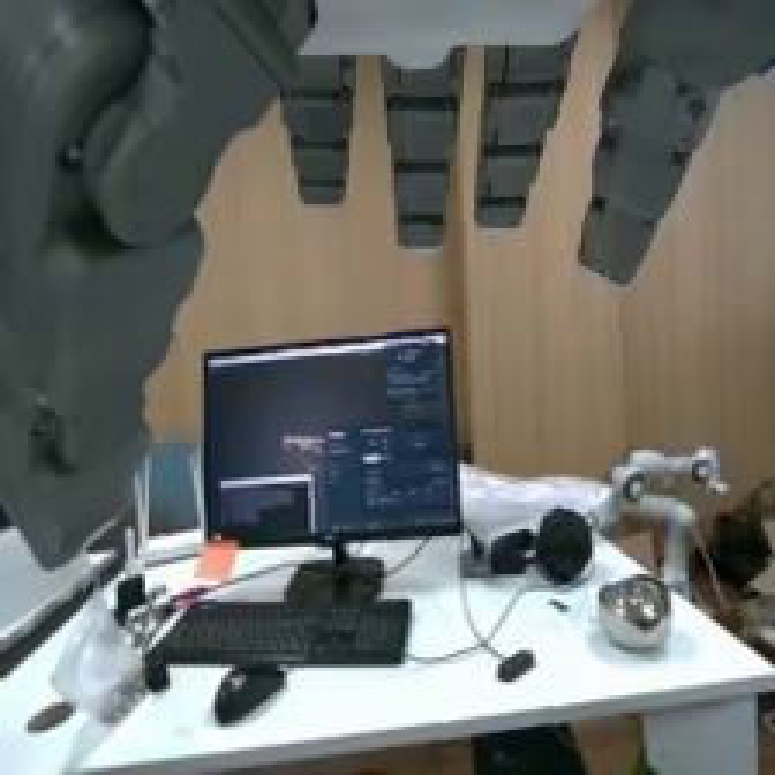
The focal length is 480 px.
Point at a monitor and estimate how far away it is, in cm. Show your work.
Position in the image: (340, 441)
Edges: (205, 464), (454, 450)
Apparent size = √((454 − 205)² + (464 − 450)²) = 249 px
Physical size ≈ 53.7 cm
Distance = focal length × physical size / apparent size = 480 × 53.7 / 249 = 103.5 cm
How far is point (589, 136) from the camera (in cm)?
251.3
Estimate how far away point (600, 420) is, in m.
2.552
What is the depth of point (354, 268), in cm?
271.5
